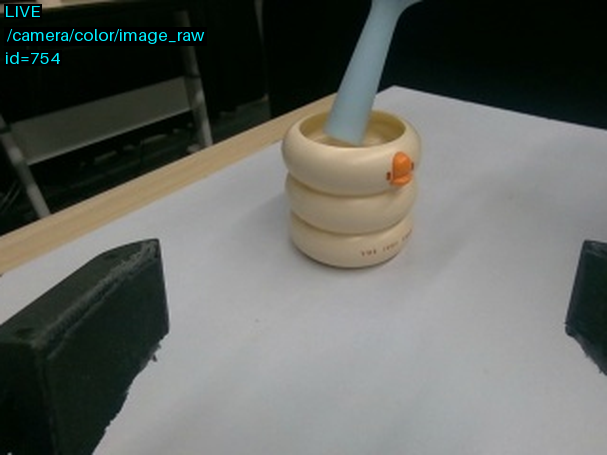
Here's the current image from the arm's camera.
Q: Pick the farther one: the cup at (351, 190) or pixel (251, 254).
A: pixel (251, 254)
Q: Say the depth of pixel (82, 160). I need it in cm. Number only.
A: 201
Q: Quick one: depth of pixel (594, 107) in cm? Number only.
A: 62
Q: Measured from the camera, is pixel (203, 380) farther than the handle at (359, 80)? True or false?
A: False.
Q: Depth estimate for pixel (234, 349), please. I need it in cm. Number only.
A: 27
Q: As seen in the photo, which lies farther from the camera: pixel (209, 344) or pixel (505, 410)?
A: pixel (209, 344)
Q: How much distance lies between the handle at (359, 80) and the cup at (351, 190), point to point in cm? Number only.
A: 8
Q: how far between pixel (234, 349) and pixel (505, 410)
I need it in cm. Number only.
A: 16
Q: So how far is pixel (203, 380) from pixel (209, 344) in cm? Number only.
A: 3
